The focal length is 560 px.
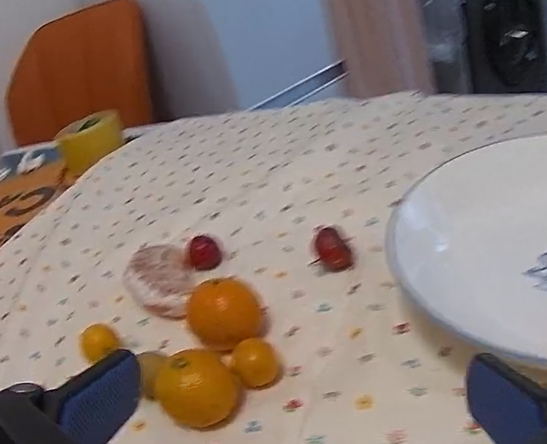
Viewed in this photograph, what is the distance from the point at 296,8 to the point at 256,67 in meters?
0.18

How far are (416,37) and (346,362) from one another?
1238 millimetres

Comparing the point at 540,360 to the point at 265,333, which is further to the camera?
the point at 265,333

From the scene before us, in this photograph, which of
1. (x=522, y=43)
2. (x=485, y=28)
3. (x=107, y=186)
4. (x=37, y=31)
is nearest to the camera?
(x=107, y=186)

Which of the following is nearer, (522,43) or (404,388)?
(404,388)

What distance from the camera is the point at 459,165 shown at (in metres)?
0.34

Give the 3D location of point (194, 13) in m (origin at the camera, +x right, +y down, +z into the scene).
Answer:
(-0.163, -0.423, 1.077)

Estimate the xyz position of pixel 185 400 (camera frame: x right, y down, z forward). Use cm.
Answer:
(-4.2, 8.4, 25.4)

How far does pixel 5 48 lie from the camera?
1.29 m

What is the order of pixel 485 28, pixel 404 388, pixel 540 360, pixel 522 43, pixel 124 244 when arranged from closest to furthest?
1. pixel 540 360
2. pixel 404 388
3. pixel 124 244
4. pixel 485 28
5. pixel 522 43

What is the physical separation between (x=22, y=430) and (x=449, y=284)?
0.827 ft

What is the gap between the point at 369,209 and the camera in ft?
1.29

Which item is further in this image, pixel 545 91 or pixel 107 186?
pixel 545 91

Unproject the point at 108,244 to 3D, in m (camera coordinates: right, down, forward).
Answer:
(-0.139, 0.018, 0.457)

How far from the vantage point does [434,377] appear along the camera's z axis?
25.1 centimetres

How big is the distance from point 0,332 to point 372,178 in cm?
31.0

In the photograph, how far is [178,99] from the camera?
125.7cm

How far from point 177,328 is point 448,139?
0.28 metres

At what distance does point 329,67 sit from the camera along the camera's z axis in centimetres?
129.4

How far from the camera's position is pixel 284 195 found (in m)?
0.45

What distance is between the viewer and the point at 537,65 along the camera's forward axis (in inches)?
75.99

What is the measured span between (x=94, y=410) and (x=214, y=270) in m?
0.28

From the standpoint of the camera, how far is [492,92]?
5.761 feet
